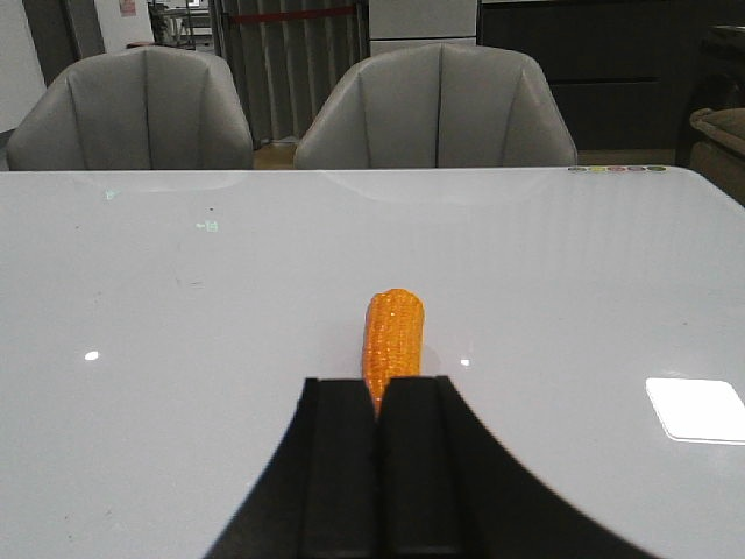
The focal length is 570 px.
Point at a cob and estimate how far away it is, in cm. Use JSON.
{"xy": [392, 338], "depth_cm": 39.4}
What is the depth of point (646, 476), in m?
0.333
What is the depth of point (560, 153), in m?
0.915
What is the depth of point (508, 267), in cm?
57.8
